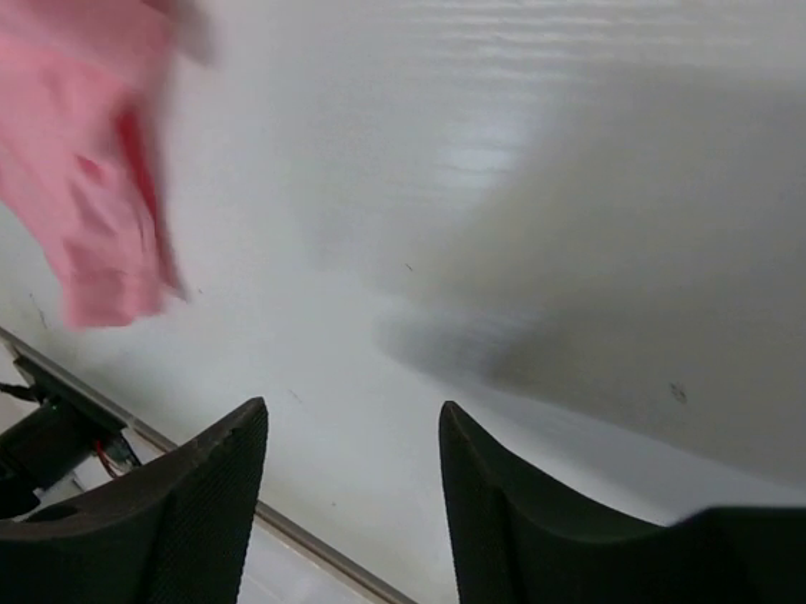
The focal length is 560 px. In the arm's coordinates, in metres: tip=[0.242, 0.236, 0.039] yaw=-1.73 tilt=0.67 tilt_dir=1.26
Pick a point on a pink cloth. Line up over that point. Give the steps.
Pink cloth: pixel (25, 89)
Going straight down, the gripper lands at: (411, 354)
Gap right in the picture ~ -0.168 m
Gap up in the picture ~ 0.041 m
Picture right, in the arm's axes = (cos(yaw), sin(yaw)) = (cos(-1.73), sin(-1.73)) = (-0.159, -0.987)
Picture up, in the arm's axes = (-sin(yaw), cos(yaw)) = (0.987, -0.159)
Move = gap right * picture right + gap up * picture up = -0.168 * (-0.159, -0.987) + 0.041 * (0.987, -0.159) = (0.067, 0.159) m
Goal = tip + move = (0.242, 0.236) + (0.067, 0.159) = (0.309, 0.395) m
Distance to move = sqrt(0.067**2 + 0.159**2) = 0.173 m
Lined up to begin with (within 0.02 m)? 0.173 >= 0.02, so no
